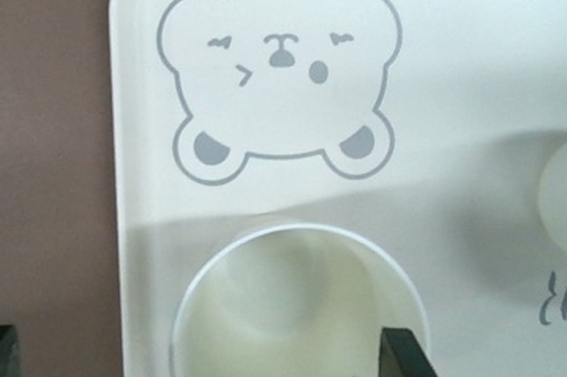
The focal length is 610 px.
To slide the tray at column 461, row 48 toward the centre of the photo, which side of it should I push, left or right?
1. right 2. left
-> 1
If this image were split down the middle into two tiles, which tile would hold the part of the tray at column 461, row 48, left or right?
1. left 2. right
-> 2
